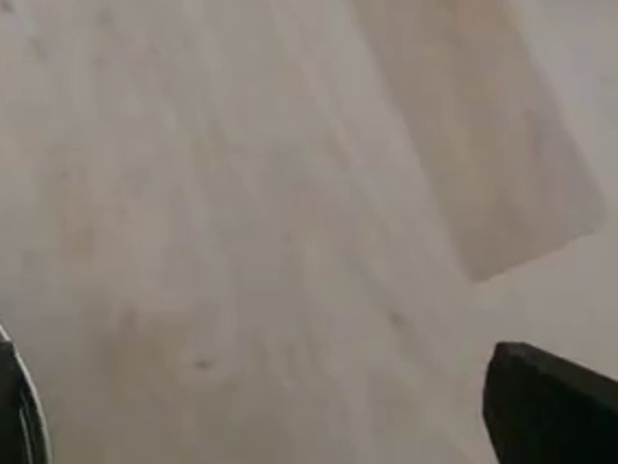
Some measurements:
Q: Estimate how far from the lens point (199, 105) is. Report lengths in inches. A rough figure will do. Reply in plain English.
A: From where the picture was taken, point (199, 105) is about 6 inches away.
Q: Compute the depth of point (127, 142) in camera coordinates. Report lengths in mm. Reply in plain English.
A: The camera sees point (127, 142) at a depth of 155 millimeters.
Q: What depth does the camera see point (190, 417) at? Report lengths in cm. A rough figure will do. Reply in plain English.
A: The distance between the lens and point (190, 417) is 15 centimeters.
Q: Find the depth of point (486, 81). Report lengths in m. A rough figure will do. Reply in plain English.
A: Looking through the camera, point (486, 81) is about 0.20 meters away.
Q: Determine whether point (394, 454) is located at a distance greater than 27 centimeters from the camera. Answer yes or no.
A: no
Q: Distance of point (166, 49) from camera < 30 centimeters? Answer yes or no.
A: yes
